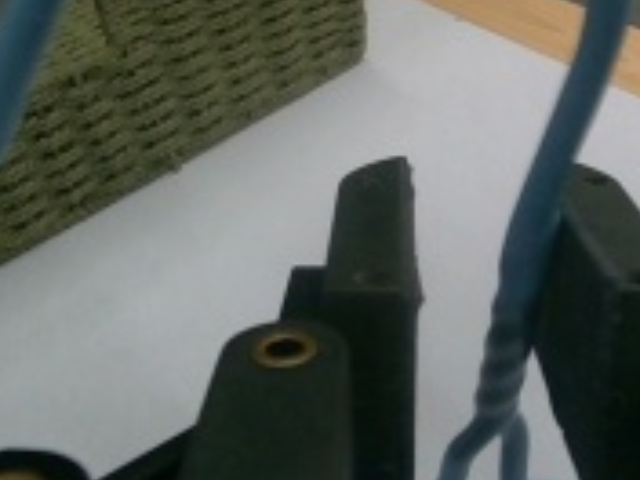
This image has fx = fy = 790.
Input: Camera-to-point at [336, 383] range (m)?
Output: 0.067
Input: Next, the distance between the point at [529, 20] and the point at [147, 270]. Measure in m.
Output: 0.304
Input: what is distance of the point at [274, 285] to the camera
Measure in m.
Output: 0.338
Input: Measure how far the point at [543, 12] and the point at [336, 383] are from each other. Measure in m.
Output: 0.493
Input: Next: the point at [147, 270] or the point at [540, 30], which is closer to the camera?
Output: point at [147, 270]
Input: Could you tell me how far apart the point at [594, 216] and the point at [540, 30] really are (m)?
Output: 0.441
